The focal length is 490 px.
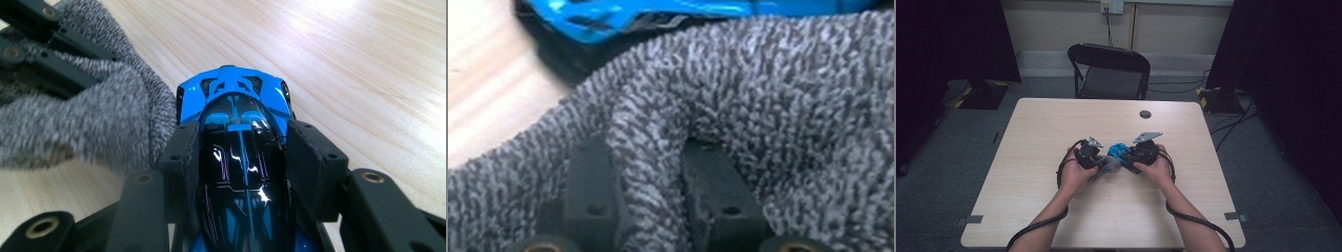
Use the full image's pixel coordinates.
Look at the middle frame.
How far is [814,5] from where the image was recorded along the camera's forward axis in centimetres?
14.1

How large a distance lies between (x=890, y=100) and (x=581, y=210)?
0.055m

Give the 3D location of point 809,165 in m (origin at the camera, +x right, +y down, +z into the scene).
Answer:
(0.025, 0.007, 0.094)

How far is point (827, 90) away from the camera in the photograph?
9.2cm

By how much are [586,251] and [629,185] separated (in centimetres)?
1.4

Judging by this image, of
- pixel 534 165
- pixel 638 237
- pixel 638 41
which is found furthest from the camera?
pixel 638 41

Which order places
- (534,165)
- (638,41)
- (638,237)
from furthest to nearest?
(638,41), (534,165), (638,237)

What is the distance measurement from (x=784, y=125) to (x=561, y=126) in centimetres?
4.4

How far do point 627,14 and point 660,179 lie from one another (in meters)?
0.062

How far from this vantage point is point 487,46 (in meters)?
0.143

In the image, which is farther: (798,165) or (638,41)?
(638,41)

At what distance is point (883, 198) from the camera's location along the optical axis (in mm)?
84

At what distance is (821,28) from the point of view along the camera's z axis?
0.313 ft

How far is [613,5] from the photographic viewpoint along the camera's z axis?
131 millimetres

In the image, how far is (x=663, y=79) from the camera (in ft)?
0.300

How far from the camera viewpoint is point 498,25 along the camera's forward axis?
14.7 centimetres

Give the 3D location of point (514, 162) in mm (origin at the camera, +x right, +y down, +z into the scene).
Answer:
(-31, 7, 94)

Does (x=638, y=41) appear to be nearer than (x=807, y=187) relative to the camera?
No

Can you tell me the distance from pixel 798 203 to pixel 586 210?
0.132ft

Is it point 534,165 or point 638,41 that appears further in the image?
point 638,41

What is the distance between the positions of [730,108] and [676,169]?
16 millimetres

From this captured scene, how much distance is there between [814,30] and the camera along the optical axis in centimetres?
9.5

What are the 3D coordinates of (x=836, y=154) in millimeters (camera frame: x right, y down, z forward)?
(29, 5, 91)
